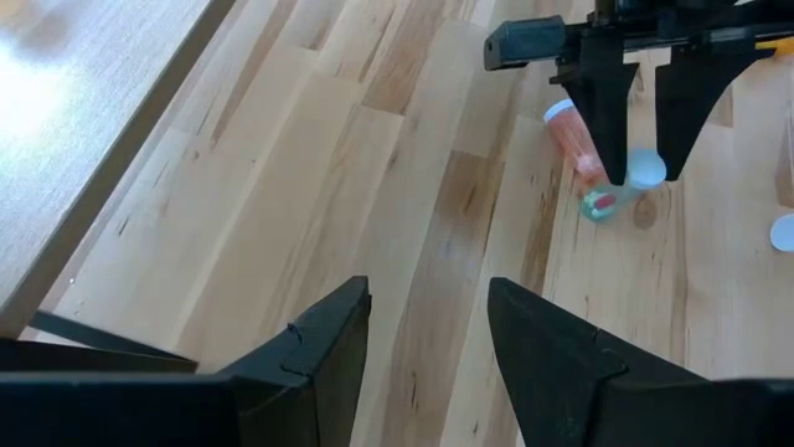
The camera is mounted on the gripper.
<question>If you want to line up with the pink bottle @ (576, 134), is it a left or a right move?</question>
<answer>right</answer>
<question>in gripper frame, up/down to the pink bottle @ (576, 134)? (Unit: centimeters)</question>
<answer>up 1.7</answer>
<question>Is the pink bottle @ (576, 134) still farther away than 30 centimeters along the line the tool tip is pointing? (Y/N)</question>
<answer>N</answer>
